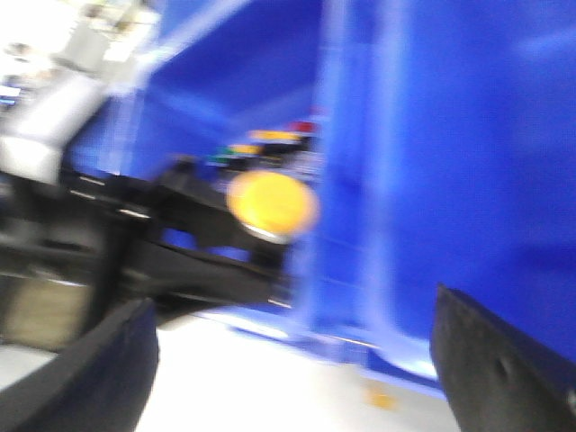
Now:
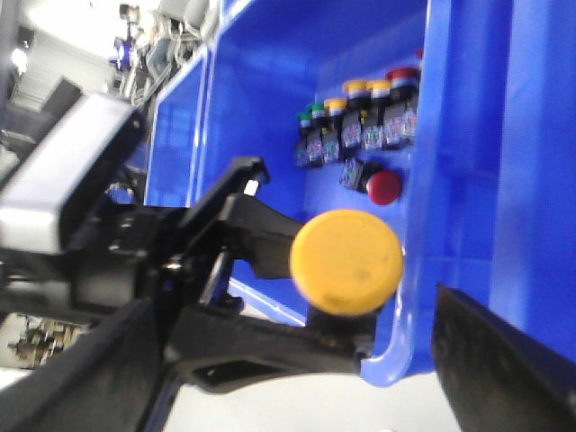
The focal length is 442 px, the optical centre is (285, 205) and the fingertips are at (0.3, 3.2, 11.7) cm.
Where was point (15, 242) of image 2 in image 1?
[16, 167]
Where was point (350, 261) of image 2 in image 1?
[282, 203]
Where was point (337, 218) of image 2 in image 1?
[275, 177]
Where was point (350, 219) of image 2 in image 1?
[283, 179]
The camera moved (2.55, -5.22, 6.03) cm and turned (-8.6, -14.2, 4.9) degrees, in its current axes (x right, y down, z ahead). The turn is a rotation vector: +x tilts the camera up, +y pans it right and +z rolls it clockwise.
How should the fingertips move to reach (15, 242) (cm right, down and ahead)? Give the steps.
In image 1: (16, 167)
Lens distortion: small
Corrected for the turn = (16, 167) rotated by (8.6, 14.2, -4.9) degrees = (141, 123)
Disparity in x = 141 - 15 = 126 px
Pixels from centre = 141 - 285 = -144 px
Depth = (focal length * move right - pixels from centre * move ahead) / disparity = (442 * 2.55 - (-144) * 6.03) / 126 = (1127.1 - (-868.32)) / 126 = 1995.42 / 126 = 15.8 cm
Right of the camera = (x - centre x) * depth / focal length = (15 - 285) * 15.8 / 442 = -9.7 cm
Down from the camera = (y - centre y) * depth / focal length = (242 - 205) * 15.8 / 442 = 1.3 cm
Offset = (right, down, depth) - fingertips = (-9.7, 1.3, 15.8) - (0.3, 3.2, 11.7) = (-10.0, -1.9, 4.1) cm
Would closing now pinch that exact spot? no
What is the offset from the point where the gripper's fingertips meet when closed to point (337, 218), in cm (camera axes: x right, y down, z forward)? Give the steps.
In image 1: (275, 177)
Lens distortion: small
Corrected for the turn = (275, 177) rotated by (8.6, 14.2, -4.9) degrees = (382, 104)
Disparity in y = 104 - 218 = -114 px
Pixels from centre = 104 - 205 = -101 px
Depth = (focal length * move down - pixels from centre * move ahead) / disparity = (442 * (-5.22) - (-101) * 6.03) / (-114) = (-2307.24 - (-609.03)) / (-114) = -1698.21 / (-114) = 14.9 cm
Right of the camera = (x - centre x) * depth / focal length = (337 - 285) * 14.9 / 442 = 1.8 cm
Down from the camera = (y - centre y) * depth / focal length = (218 - 205) * 14.9 / 442 = 0.4 cm
Offset = (right, down, depth) - fingertips = (1.8, 0.4, 14.9) - (0.3, 3.2, 11.7) = (1.5, -2.8, 3.2) cm
Would closing now pinch that exact spot? no
